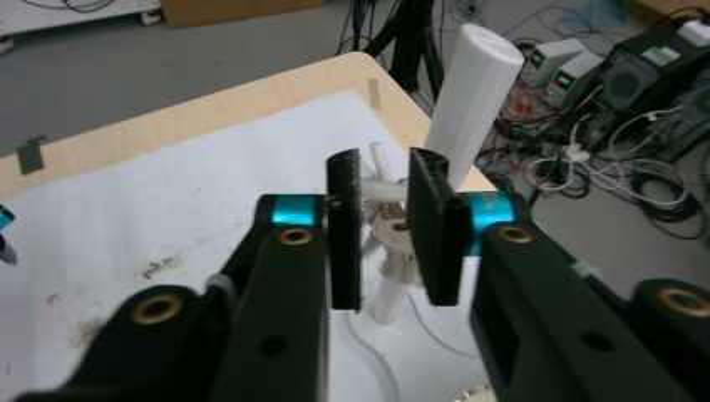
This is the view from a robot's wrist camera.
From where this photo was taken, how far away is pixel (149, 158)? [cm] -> about 39.3 cm
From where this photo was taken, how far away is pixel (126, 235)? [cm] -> about 34.1 cm
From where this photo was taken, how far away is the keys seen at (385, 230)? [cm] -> about 16.6 cm
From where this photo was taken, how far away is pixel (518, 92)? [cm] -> about 148.4 cm
